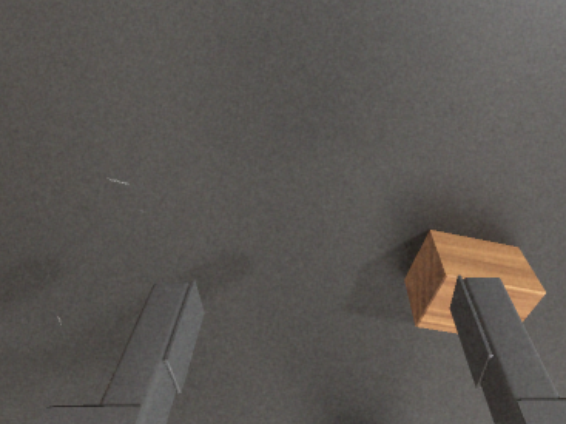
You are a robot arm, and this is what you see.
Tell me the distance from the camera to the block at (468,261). 20.2 centimeters
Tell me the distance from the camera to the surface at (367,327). 27.1 centimeters
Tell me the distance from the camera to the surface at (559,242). 21.8 centimeters
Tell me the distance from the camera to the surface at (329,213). 21.9 centimeters
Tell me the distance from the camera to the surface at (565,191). 19.9 centimeters
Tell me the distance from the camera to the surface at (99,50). 18.0 centimeters
